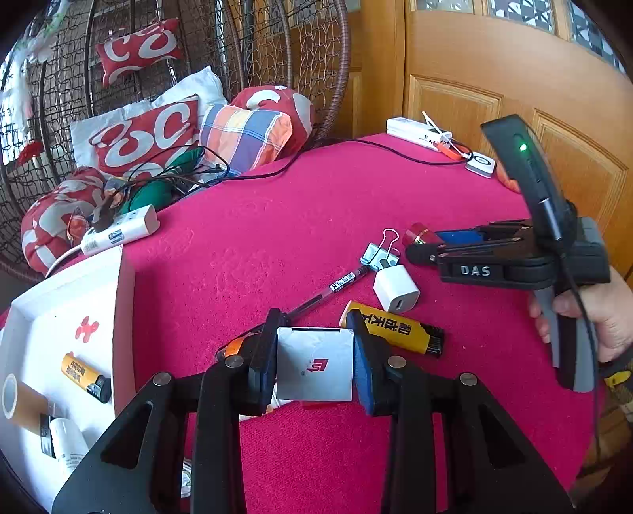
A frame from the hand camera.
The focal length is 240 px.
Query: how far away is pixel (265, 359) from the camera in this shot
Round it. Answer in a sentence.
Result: Looking through the camera, pixel (265, 359) is about 8 cm away.
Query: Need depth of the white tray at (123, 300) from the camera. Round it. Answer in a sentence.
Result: The camera sees the white tray at (123, 300) at a depth of 17 cm.
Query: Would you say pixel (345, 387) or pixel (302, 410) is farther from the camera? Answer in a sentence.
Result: Between pixel (345, 387) and pixel (302, 410), the more distant from the lens is pixel (302, 410).
